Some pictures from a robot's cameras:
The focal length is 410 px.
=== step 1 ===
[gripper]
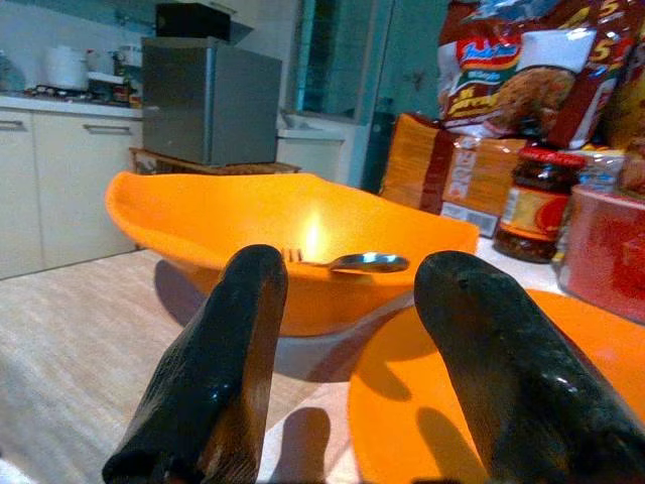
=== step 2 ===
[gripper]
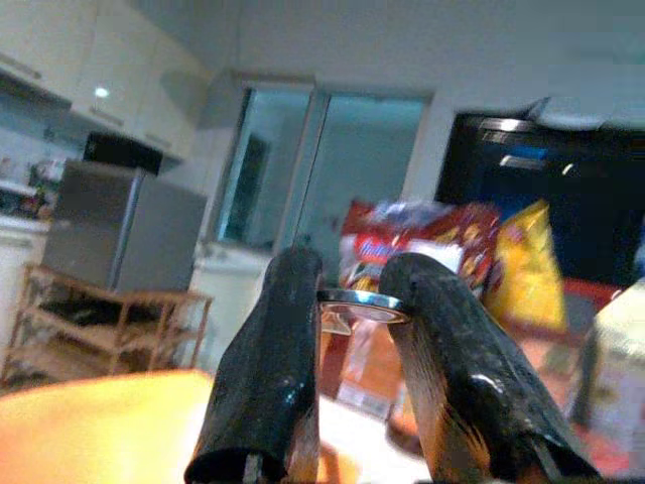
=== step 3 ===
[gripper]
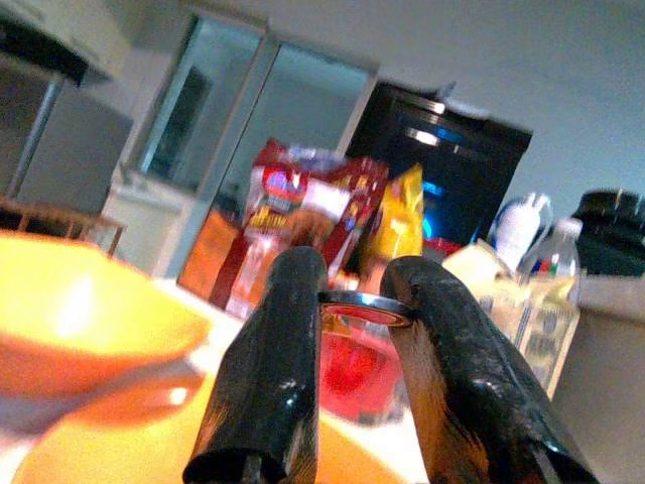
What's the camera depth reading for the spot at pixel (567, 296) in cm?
41.5 centimeters.
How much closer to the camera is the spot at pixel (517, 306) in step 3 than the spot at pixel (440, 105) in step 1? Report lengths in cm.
10.7 centimeters.
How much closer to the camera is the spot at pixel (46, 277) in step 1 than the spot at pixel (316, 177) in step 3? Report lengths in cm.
34.8 centimeters.
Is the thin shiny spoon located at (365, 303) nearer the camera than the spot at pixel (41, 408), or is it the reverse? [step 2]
The thin shiny spoon located at (365, 303).
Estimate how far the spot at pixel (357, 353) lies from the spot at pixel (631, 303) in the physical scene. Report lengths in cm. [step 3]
29.5 centimeters.
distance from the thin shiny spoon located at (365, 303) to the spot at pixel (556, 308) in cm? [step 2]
45.0 centimeters.
